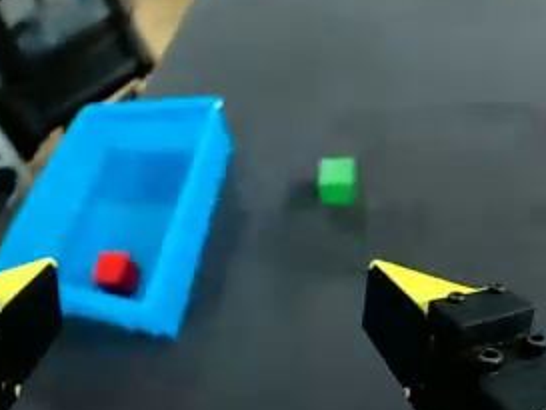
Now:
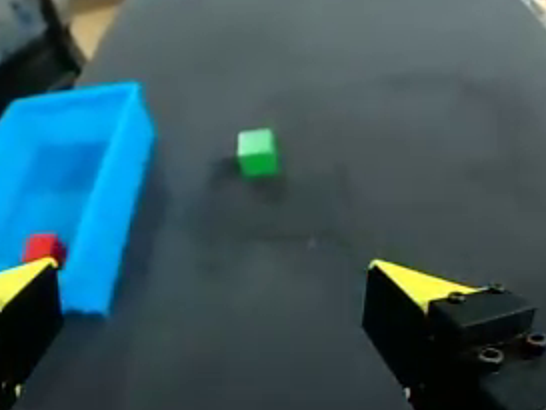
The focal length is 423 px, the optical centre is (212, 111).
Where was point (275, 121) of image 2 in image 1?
[354, 146]
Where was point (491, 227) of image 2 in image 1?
out of view
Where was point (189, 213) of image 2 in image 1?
[264, 237]
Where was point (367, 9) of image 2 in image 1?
[444, 27]
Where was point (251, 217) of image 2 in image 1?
[326, 246]
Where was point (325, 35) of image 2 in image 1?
[403, 53]
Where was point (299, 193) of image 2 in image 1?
[374, 225]
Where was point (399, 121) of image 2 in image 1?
[474, 156]
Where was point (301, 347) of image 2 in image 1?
[365, 381]
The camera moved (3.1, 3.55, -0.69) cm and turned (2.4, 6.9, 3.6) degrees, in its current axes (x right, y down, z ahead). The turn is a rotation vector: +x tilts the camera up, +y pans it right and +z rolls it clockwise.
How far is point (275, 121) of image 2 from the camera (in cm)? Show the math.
Match in image 1: (354, 146)
Lens distortion: too large to triangulate
Estimated depth ≈ 44.1 cm
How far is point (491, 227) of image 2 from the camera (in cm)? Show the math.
Match in image 1: out of view, so can't triangulate
Estimated depth ≈ 27.8 cm
